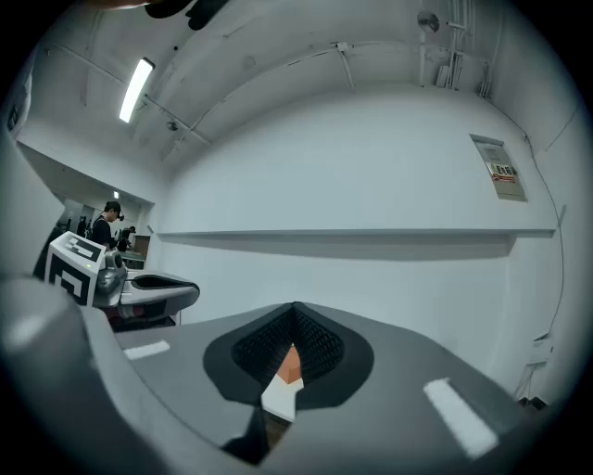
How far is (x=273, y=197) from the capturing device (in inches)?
39.65

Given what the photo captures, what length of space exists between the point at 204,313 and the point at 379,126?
7.942ft

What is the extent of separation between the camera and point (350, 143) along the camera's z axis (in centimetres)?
83.4

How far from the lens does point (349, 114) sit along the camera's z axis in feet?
2.927

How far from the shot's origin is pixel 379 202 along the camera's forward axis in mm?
685

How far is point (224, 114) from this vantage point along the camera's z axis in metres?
1.456

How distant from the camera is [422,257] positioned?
656 mm

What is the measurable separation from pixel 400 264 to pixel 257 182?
1.217 meters

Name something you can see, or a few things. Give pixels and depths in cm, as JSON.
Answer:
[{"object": "orange box", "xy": [292, 365], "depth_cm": 49.8}]

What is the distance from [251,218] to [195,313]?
1.462m

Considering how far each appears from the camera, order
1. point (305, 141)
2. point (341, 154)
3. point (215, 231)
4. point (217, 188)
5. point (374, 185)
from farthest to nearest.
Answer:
point (217, 188) → point (215, 231) → point (305, 141) → point (341, 154) → point (374, 185)

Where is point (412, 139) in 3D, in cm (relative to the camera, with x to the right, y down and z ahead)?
(75.7, -62.2, 64.9)

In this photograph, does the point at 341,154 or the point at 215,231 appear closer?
the point at 341,154

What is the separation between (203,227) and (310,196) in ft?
3.976

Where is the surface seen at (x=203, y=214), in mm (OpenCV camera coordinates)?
(-1065, -228, 1411)

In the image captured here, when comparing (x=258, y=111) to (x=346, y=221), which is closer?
(x=346, y=221)

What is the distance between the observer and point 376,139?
2.489 ft

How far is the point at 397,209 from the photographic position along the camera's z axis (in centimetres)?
63.8
